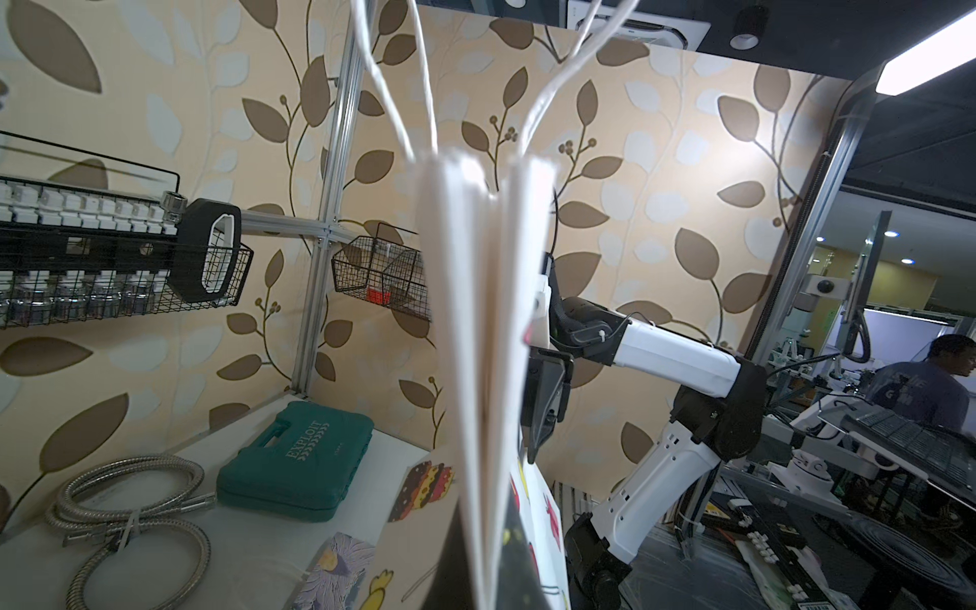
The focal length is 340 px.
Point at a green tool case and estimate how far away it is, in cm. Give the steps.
Pixel: (293, 475)
Endpoints: (244, 447), (354, 473)
Size in pixels = √((354 − 244)² + (473 − 447)²) = 113 px
True size ≈ 19.3 cm
Depth = focal length × true size / size in pixels = 340 × 19.3 / 113 = 58.1 cm
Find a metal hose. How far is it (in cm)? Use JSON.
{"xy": [89, 524], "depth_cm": 44.8}
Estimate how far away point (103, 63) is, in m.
0.423
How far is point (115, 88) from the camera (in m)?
0.438
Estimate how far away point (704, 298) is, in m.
0.726
